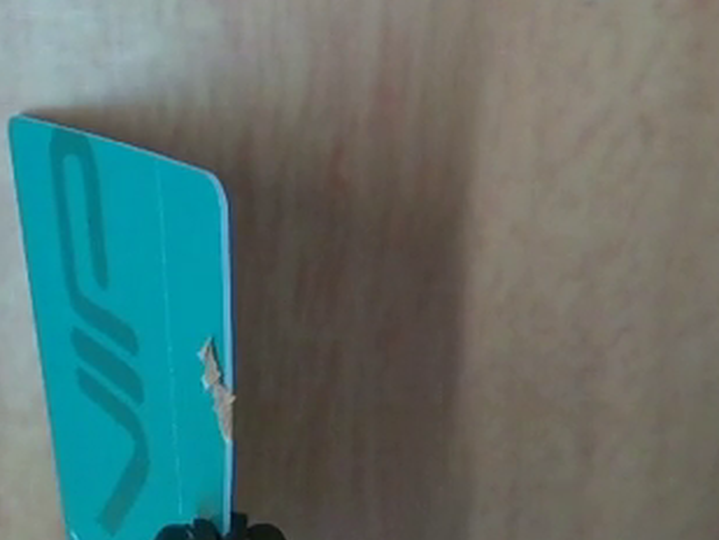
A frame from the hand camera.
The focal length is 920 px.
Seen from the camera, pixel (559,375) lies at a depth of 5 in.
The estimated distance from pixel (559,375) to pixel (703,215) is 1 in.
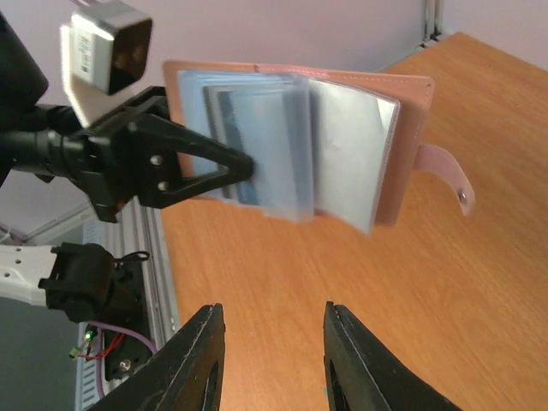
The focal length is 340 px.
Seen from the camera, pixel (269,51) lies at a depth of 26 in.
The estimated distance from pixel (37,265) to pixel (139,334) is 7 in.
